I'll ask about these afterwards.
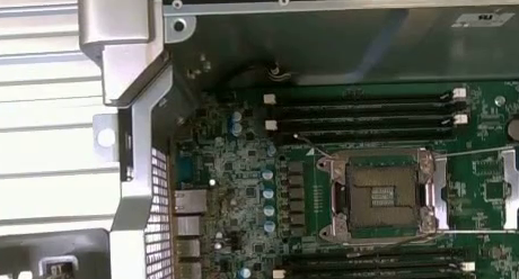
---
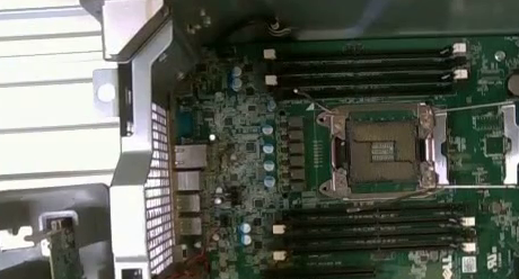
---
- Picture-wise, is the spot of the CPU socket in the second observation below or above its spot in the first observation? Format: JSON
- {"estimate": "above"}
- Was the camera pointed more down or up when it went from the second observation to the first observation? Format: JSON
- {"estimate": "up"}
